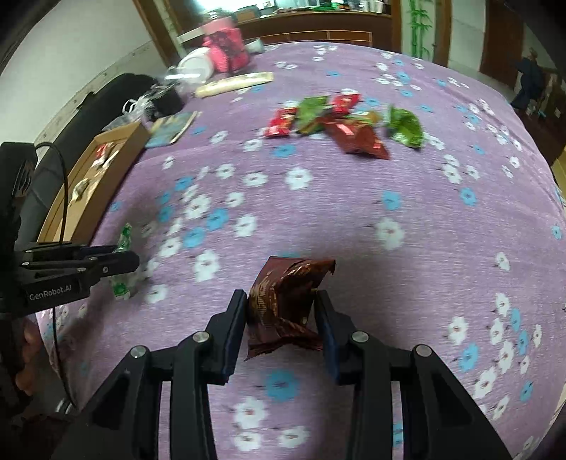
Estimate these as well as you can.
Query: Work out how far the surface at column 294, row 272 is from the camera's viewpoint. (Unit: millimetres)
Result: Maybe 99 mm.
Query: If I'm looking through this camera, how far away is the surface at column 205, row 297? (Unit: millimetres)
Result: Close to 156 mm.
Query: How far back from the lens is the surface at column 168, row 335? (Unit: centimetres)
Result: 14.5 cm from the camera.
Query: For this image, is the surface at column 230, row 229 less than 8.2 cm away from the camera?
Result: No.
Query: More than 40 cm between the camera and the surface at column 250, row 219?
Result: No.
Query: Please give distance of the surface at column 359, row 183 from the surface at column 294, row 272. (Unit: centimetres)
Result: About 11.8 cm, straight-line.
